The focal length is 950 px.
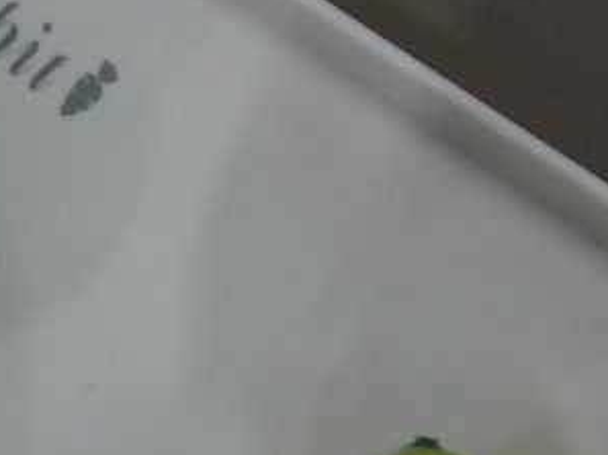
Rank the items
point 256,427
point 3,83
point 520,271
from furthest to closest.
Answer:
point 3,83, point 256,427, point 520,271

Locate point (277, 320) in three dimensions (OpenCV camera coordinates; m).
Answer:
(-0.006, 0.020, 0.199)

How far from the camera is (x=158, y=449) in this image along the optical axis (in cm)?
21.1

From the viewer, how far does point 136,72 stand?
212 millimetres

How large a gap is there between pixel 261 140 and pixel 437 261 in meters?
0.046

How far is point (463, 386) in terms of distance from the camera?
0.183m

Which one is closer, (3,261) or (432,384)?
(432,384)

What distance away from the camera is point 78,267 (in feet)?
0.718

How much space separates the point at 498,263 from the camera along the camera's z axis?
0.180m

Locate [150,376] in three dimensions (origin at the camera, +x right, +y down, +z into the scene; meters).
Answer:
(-0.034, 0.033, 0.211)

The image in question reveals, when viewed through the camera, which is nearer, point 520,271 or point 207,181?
point 520,271

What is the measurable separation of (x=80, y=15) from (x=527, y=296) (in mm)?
118

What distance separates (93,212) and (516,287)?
9.7 centimetres

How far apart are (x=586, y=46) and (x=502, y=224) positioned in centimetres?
3.7

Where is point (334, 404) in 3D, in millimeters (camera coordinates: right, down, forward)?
(6, 36, 194)

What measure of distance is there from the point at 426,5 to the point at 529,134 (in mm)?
36

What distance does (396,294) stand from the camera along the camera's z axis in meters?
0.189

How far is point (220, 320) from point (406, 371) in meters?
0.043

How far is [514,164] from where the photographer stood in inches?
6.90

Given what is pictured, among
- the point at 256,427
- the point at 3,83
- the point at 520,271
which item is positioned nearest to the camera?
the point at 520,271

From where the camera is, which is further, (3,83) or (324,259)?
(3,83)

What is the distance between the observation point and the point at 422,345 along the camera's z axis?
0.186m

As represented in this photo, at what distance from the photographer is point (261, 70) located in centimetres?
20.0
